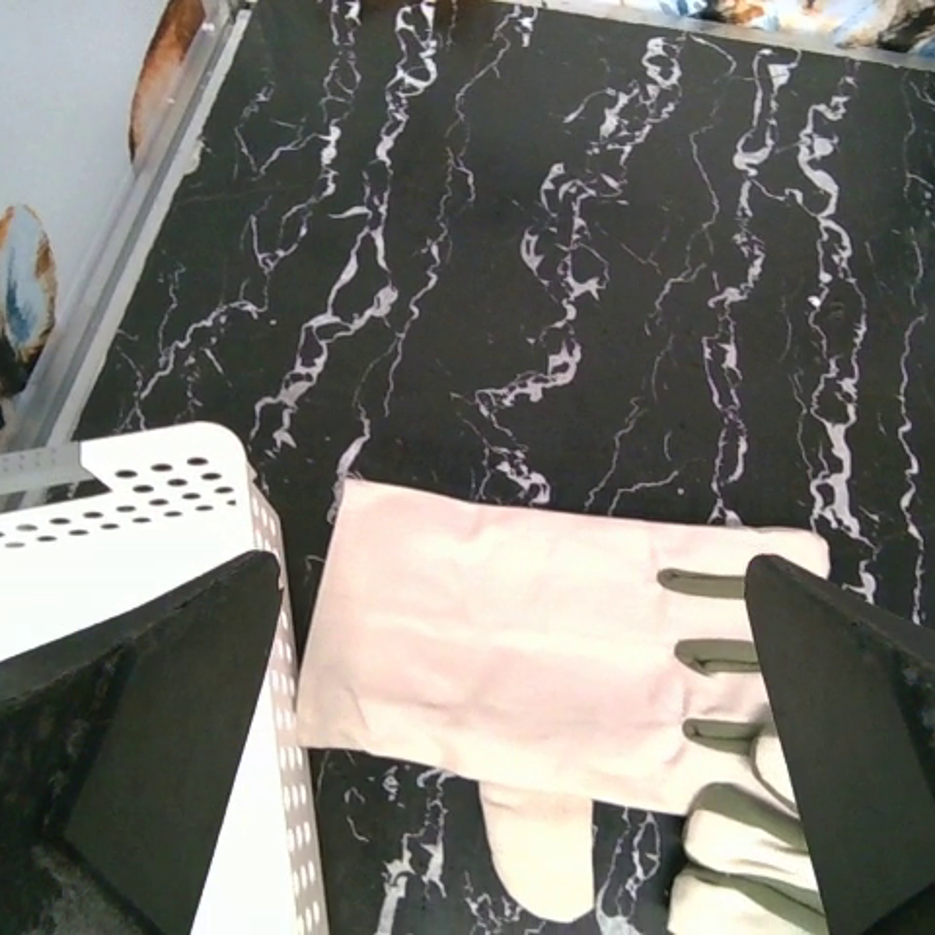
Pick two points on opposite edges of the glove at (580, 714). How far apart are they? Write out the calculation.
Actual size ~ 20.1 cm
Endpoints: (300, 682), (752, 734)
Size in the image = sqrt((752 - 300)**2 + (734 - 682)**2) = 455 px
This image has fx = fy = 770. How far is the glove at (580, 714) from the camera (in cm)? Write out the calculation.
Depth = focal length * actual size / size in the image = 770 * 20.1 / 455 = 34.0 cm
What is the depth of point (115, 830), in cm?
9.0
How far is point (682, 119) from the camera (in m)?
0.475
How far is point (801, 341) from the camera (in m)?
0.422
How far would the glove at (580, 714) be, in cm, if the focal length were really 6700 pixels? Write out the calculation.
Depth = focal length * actual size / size in the image = 6700 * 20.1 / 455 = 296.0 cm
